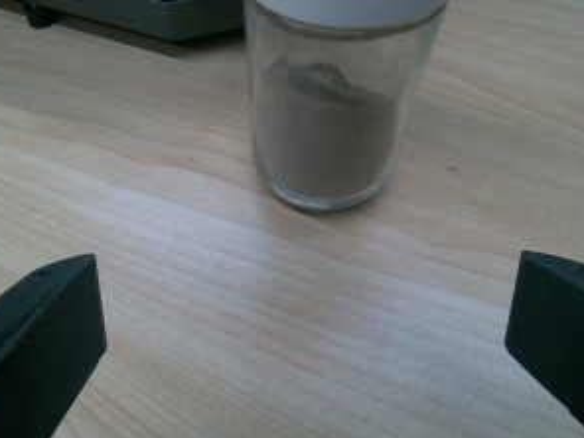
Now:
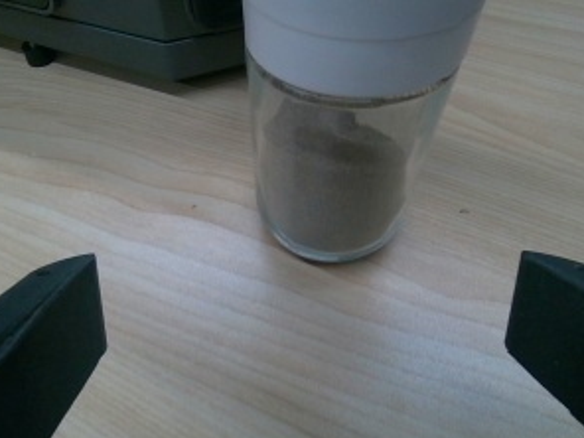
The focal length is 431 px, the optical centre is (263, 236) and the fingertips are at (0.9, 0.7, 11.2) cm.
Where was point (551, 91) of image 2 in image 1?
[542, 61]
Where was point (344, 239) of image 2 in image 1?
[335, 185]
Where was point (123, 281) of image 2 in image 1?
[121, 227]
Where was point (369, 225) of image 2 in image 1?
[360, 171]
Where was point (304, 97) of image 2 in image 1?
[299, 30]
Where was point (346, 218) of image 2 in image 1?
[337, 161]
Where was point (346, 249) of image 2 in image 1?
[337, 196]
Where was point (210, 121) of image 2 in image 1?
[208, 82]
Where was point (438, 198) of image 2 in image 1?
[428, 156]
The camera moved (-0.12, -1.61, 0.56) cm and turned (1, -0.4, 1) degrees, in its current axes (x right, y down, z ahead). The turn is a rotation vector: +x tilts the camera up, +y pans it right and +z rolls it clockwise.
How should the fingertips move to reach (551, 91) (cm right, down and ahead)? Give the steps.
Same point in image 1: (542, 61)
Lens distortion: small
Corrected for the turn = (542, 61) rotated by (-1, 0.4, -1) degrees = (541, 64)
Shift in y = 64 - 91 = -27 px
Pixels from centre = 64 - 236 = -172 px
Depth = (focal length * move down - pixels from centre * move ahead) / shift = (431 * (-1.61) - (-172) * 0.56) / (-27) = (-693.91 - (-96.32)) / (-27) = -597.59 / (-27) = 22.1 cm
Right of the camera = (x - centre x) * depth / focal length = (551 - 263) * 22.1 / 431 = 14.8 cm
Down from the camera = (y - centre y) * depth / focal length = (91 - 236) * 22.1 / 431 = -7.4 cm
Offset = (right, down, depth) - fingertips = (14.8, -7.4, 22.1) - (0.9, 0.7, 11.2) = (13.9, -8.1, 10.9) cm
Would the fingertips close on that exact spot? no
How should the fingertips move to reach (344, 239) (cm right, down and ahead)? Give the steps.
Same point in image 1: (335, 185)
Lens distortion: small
Corrected for the turn = (335, 185) rotated by (-1, 0.4, -1) degrees = (337, 191)
Shift in y = 191 - 239 = -48 px
Pixels from centre = 191 - 236 = -45 px
Depth = (focal length * move down - pixels from centre * move ahead) / shift = (431 * (-1.61) - (-45) * 0.56) / (-48) = (-693.91 - (-25.2)) / (-48) = -668.71 / (-48) = 13.9 cm
Right of the camera = (x - centre x) * depth / focal length = (344 - 263) * 13.9 / 431 = 2.6 cm
Down from the camera = (y - centre y) * depth / focal length = (239 - 236) * 13.9 / 431 = 0.1 cm
Offset = (right, down, depth) - fingertips = (2.6, 0.1, 13.9) - (0.9, 0.7, 11.2) = (1.7, -0.6, 2.7) cm
Would the fingertips close on that exact spot? no
